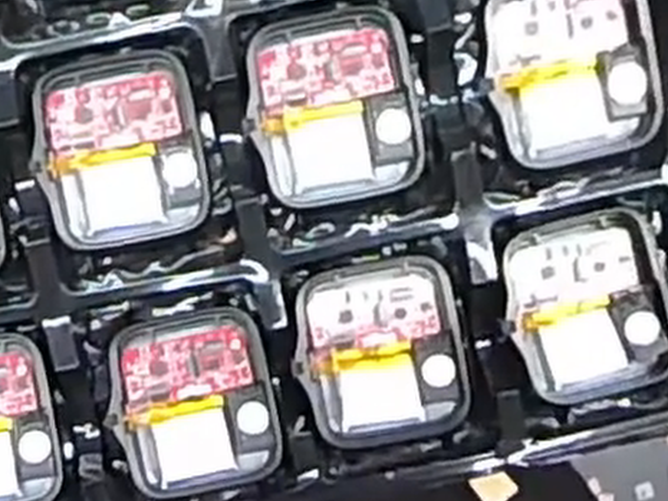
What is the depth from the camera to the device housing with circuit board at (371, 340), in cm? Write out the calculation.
Edge pixels: (381, 260), (381, 445)
True span across the line of sight ≈ 4.3 cm
Span in pixels = 445 − 260 = 185 px
Focal length ≈ 1100 px
Depth = focal length × true span / span in pixels = 1100 × 4.3 / 185 = 25.6 cm
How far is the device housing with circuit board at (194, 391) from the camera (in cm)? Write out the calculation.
Edge pixels: (171, 318), (206, 493)
True span across the line of sight ≈ 4.2 cm
Span in pixels = √((206 − 171)² + (493 − 318)²) = 178 px
Depth = focal length × true span / span in pixels = 1100 × 4.2 / 178 = 26.0 cm
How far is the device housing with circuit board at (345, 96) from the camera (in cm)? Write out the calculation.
Edge pixels: (335, 12), (334, 204)
True span across the line of sight ≈ 4.4 cm
Span in pixels = √((335 − 334)² + (204 − 12)²) = 192 px
Depth = focal length × true span / span in pixels = 1100 × 4.4 / 192 = 25.2 cm
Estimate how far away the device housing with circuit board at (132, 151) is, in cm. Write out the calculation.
Edge pixels: (122, 55), (122, 246)
True span across the line of sight ≈ 4.4 cm
Span in pixels = 246 − 55 = 191 px
Depth = focal length × true span / span in pixels = 1100 × 4.4 / 191 = 25.3 cm
